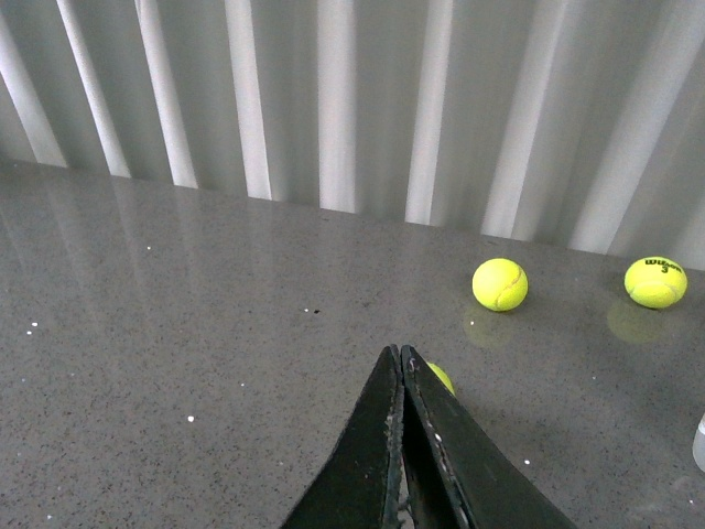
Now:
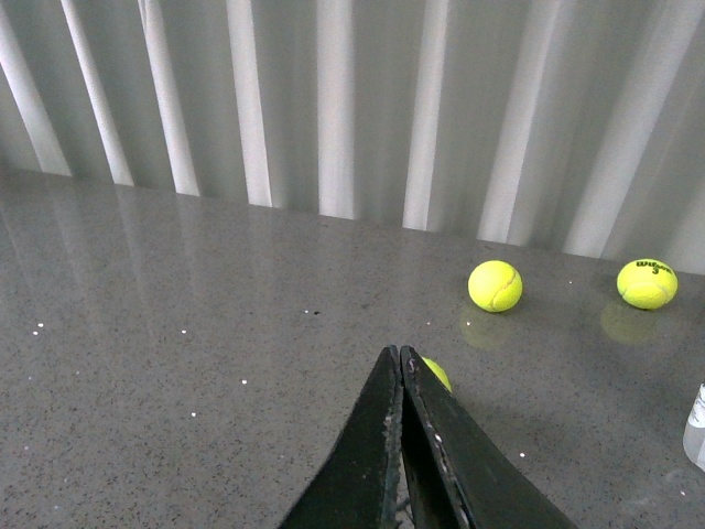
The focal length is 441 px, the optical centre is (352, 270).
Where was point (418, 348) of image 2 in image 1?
[419, 349]
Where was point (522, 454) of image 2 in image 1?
[527, 461]
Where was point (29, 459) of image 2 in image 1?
[21, 465]
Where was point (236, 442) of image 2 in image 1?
[234, 448]
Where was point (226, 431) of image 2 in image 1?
[224, 436]
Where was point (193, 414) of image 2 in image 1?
[190, 419]
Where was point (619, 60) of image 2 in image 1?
[631, 50]
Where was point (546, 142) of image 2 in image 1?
[554, 136]
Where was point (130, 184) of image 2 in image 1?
[127, 176]
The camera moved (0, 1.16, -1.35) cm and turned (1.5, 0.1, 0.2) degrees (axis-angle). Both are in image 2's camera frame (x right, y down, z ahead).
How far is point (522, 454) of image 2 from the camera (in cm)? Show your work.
Same point in image 1: (527, 461)
Lens distortion: small
With the camera's turn undone = (527, 461) rotated by (-1.5, -0.1, -0.2) degrees = (529, 474)
Parallax in y = 474 - 454 = 20 px
Pixels from centre = 474 - 270 = 204 px
Depth = (focal length · move down - pixels from centre · move ahead) / parallax = (441 · 1.16 - 204 · (-1.35)) / 20 = (511.56 - (-275.4)) / 20 = 786.96 / 20 = 39.3 cm
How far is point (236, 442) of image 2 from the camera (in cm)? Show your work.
Same point in image 1: (234, 448)
Lens distortion: small
With the camera's turn undone = (234, 448) rotated by (-1.5, -0.1, -0.2) degrees = (233, 462)
Parallax in y = 462 - 442 = 20 px
Pixels from centre = 462 - 270 = 192 px
Depth = (focal length · move down - pixels from centre · move ahead) / parallax = (441 · 1.16 - 192 · (-1.35)) / 20 = (511.56 - (-259.2)) / 20 = 770.76 / 20 = 38.5 cm
